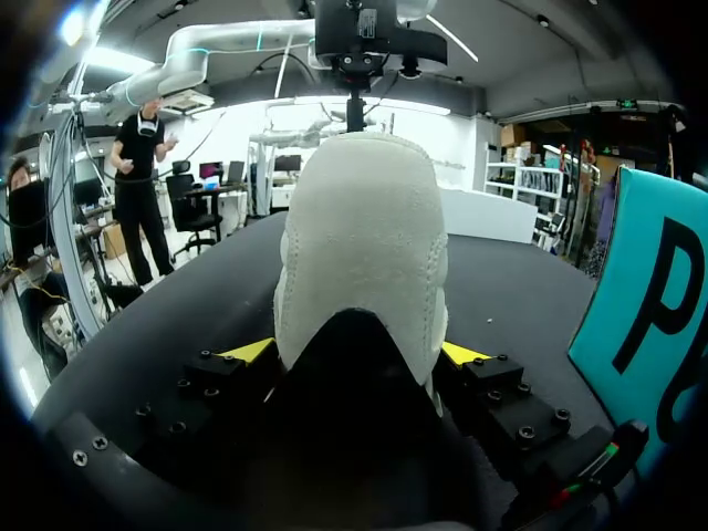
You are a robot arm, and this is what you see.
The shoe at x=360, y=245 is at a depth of 0.08 metres.
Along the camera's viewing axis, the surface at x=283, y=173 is 4.23 metres out.
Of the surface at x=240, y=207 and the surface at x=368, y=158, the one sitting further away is the surface at x=240, y=207.
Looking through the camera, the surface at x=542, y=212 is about 3.19 metres away.
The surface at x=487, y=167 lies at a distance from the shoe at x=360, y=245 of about 5.40 metres.
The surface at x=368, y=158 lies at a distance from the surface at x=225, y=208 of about 2.73 metres.
